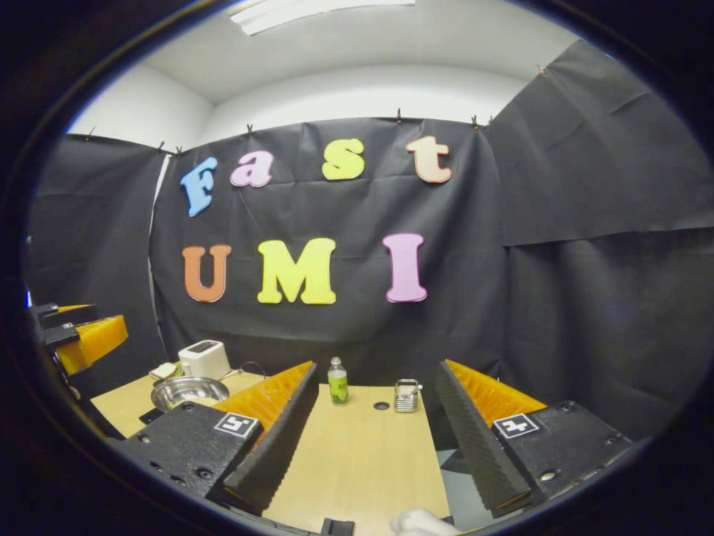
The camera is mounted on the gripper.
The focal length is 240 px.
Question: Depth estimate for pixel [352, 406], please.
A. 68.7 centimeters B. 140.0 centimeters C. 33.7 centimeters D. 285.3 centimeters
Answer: A

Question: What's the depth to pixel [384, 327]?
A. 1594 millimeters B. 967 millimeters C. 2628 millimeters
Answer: B

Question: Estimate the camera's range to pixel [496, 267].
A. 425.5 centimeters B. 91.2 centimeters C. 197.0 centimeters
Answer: B

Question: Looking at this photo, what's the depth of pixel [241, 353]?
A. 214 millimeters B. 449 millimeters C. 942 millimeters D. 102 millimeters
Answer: C

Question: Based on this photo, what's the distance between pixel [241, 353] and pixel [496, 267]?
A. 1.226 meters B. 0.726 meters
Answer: A

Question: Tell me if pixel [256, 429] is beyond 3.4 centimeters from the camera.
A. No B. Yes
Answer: B

